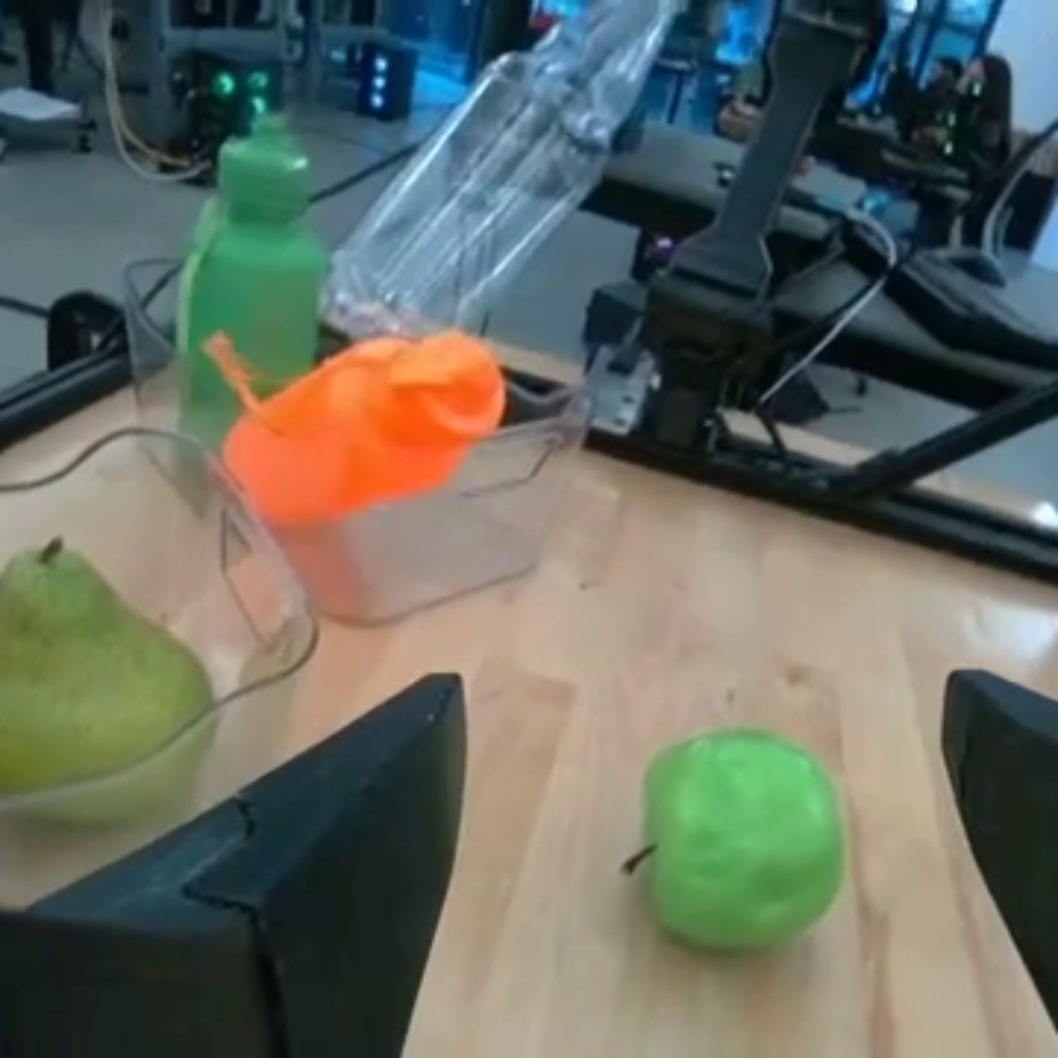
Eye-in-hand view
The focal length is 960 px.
the green apple at pixel (745, 841) grip opening: 7.0 cm
